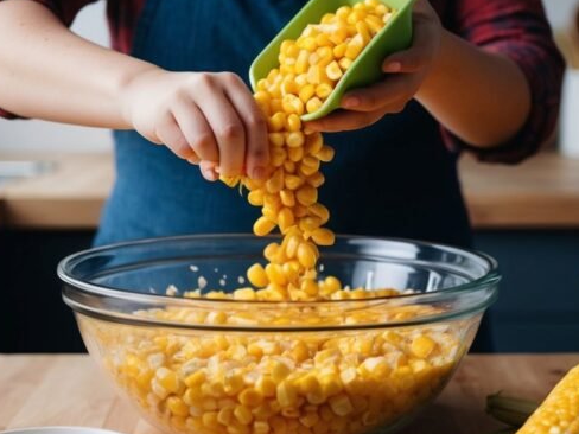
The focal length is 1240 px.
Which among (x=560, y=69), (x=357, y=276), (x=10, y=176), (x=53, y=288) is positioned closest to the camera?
(x=357, y=276)

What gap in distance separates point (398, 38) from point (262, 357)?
309 millimetres

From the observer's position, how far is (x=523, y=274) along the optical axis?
2374 millimetres

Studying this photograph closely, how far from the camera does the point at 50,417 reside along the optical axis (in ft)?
3.80

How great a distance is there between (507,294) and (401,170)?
724 mm

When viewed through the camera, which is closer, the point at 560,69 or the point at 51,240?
the point at 560,69

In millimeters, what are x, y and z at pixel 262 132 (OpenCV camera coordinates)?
(-23, -72, 1059)

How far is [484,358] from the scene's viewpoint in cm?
138

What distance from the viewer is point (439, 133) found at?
5.82ft

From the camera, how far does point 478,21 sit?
1.70 meters

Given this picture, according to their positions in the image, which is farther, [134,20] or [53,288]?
[53,288]

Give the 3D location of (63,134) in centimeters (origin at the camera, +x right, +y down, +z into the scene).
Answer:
(-56, -21, 310)

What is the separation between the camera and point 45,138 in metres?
3.11

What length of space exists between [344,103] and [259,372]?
249mm

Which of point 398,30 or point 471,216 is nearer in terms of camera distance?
point 398,30

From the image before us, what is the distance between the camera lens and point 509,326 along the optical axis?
2.40 m

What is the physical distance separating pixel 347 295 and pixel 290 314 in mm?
145

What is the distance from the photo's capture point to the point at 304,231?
1.15 m

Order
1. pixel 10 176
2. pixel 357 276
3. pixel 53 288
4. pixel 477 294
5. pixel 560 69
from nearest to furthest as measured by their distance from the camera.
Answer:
pixel 477 294 < pixel 357 276 < pixel 560 69 < pixel 53 288 < pixel 10 176

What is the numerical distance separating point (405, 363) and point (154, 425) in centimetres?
22

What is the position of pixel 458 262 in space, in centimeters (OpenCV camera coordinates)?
(17, 5, 124)

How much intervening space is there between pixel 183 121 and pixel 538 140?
0.73 meters

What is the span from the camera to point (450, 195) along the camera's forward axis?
179cm
